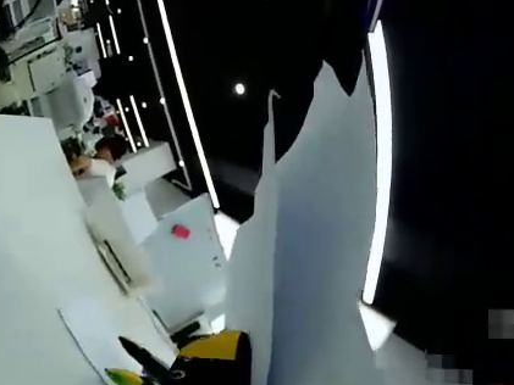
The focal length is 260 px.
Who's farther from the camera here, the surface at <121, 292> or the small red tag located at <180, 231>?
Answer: The small red tag located at <180, 231>, I'd say.
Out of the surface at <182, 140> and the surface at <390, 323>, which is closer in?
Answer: The surface at <390, 323>, I think.
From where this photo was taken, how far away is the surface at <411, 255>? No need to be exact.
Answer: About 234 cm from the camera.
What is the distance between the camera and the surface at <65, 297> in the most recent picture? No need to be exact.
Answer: I'd estimate 28 cm.
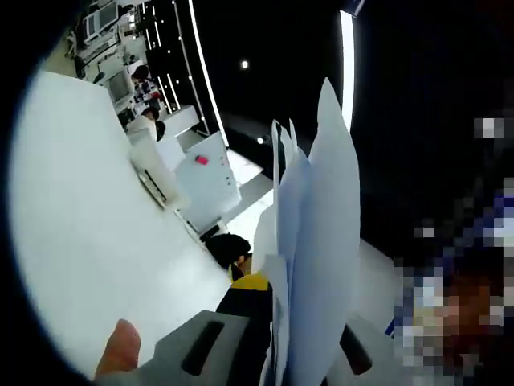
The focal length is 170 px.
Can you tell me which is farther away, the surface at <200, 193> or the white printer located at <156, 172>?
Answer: The surface at <200, 193> is the farther one.
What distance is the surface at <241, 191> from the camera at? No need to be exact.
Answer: That's 399 cm.
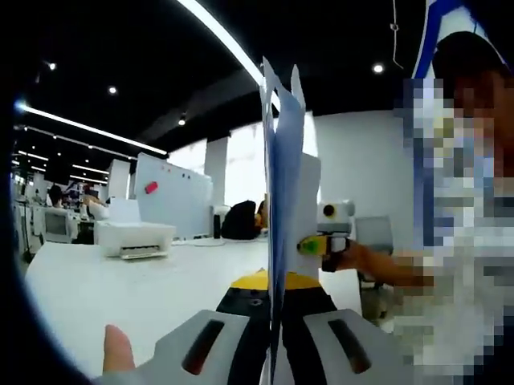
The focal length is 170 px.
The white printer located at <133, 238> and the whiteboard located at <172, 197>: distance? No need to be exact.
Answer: Somewhere around 68 cm.
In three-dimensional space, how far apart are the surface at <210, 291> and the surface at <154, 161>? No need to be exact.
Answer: ~109 cm
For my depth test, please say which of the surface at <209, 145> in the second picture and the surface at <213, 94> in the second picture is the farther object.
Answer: That would be the surface at <213, 94> in the second picture.
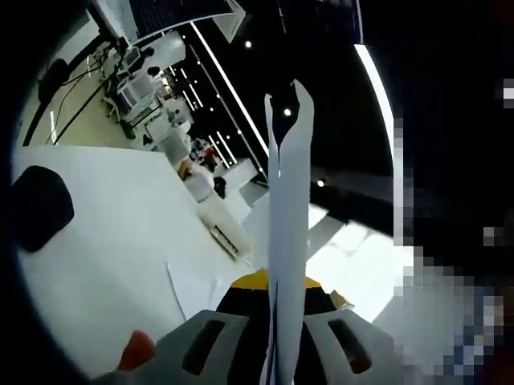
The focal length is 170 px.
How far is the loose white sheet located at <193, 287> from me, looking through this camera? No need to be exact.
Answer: About 27 cm.
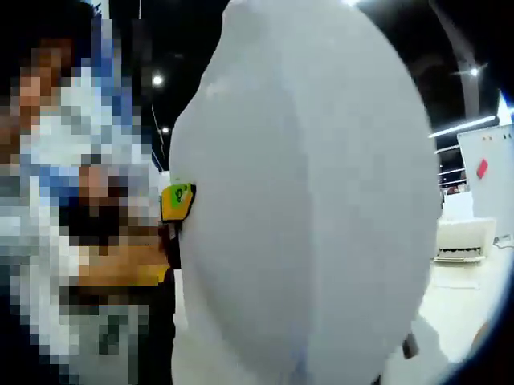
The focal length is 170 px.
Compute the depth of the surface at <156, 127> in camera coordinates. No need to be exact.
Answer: Roughly 307 cm from the viewpoint.
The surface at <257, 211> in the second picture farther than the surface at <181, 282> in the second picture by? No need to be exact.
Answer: Approximately 321 cm.
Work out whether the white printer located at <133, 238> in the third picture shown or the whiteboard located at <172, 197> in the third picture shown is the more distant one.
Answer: The whiteboard.
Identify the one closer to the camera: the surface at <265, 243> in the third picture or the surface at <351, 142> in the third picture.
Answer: I'd say the surface at <265, 243> in the third picture.
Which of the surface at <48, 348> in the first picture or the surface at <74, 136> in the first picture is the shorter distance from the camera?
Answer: I'd say the surface at <48, 348> in the first picture.
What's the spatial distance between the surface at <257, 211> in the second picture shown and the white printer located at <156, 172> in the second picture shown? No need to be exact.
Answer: My estimate is 291 cm.
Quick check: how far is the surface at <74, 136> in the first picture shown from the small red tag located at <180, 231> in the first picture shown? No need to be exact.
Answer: The distance is about 255 cm.
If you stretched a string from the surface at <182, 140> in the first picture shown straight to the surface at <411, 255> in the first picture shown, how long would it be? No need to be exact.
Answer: 464 cm
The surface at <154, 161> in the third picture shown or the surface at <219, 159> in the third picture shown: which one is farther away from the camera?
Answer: The surface at <219, 159> in the third picture shown is deeper.
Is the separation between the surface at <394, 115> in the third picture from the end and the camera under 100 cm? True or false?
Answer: false
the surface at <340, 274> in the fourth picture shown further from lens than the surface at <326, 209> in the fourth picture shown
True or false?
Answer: false
